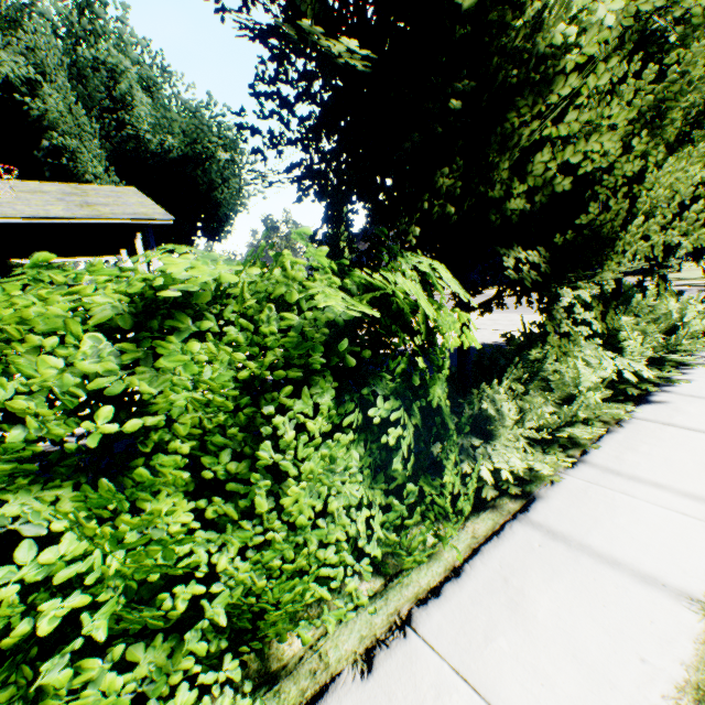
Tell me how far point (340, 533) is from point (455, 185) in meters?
2.16

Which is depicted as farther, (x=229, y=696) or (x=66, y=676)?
(x=229, y=696)

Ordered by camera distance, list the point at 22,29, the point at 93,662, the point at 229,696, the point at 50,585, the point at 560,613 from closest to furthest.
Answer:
the point at 50,585 → the point at 93,662 → the point at 229,696 → the point at 560,613 → the point at 22,29

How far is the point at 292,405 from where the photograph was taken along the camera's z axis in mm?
1632

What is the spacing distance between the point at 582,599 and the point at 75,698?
3024mm

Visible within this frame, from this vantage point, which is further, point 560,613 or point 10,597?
point 560,613

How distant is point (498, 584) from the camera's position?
2334 mm

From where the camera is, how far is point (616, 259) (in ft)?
8.80

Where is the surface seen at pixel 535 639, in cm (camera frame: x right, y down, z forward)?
(103, 161, 197)

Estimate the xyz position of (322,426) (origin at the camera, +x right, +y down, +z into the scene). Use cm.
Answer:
(-16, 38, 182)

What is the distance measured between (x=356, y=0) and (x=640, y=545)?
4.02 meters

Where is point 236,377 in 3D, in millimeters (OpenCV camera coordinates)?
(-545, 116, 1654)

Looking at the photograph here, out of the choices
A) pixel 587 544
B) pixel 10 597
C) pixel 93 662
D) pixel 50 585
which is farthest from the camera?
pixel 587 544

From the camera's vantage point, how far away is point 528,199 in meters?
3.24

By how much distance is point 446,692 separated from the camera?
177 cm

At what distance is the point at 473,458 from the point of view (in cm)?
345

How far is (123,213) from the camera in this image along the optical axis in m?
10.9

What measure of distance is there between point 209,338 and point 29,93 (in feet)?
89.3

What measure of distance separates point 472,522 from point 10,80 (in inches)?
1158

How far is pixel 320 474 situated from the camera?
1.85m

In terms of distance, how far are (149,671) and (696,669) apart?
8.50 feet

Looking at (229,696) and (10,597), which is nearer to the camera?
(10,597)

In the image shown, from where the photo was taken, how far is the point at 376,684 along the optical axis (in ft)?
6.02
